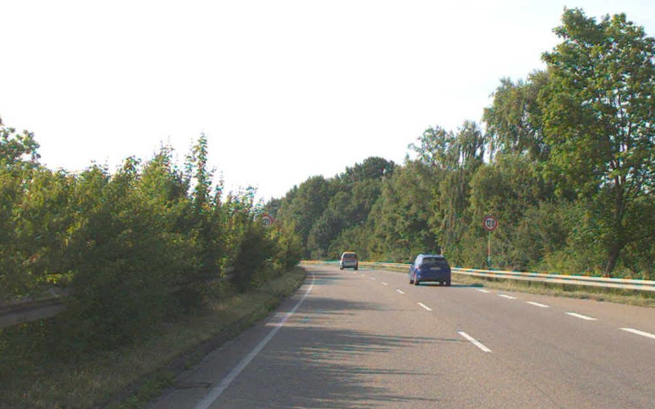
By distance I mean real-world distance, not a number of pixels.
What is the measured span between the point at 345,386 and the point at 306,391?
22.9 inches

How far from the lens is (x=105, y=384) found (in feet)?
35.2

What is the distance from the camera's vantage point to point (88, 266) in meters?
12.2

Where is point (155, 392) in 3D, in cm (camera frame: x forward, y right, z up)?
(1115, -179, -187)

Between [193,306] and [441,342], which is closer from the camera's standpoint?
[441,342]

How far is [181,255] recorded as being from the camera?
51.7ft

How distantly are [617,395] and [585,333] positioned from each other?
9.30m

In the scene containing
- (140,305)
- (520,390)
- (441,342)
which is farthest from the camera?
(441,342)

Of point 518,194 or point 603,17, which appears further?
point 518,194

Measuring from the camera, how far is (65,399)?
9.45m

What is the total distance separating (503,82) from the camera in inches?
2559

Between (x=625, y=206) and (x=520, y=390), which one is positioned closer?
(x=520, y=390)

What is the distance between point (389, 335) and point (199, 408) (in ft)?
30.8

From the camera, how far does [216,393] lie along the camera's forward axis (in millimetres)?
11646

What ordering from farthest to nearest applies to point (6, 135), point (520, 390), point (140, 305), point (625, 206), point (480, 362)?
point (6, 135), point (625, 206), point (480, 362), point (140, 305), point (520, 390)

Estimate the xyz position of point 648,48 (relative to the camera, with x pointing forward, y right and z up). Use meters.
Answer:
(39.67, 12.13, 5.63)

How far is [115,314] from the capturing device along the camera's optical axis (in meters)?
12.7

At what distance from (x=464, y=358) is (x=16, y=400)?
800 cm

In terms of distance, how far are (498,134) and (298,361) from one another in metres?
51.4

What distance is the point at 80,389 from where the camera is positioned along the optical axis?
1020 centimetres

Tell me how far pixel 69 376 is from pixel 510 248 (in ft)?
166

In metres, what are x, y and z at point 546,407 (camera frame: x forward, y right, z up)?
(10.45, 2.19, -1.94)

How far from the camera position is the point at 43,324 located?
38.1 ft
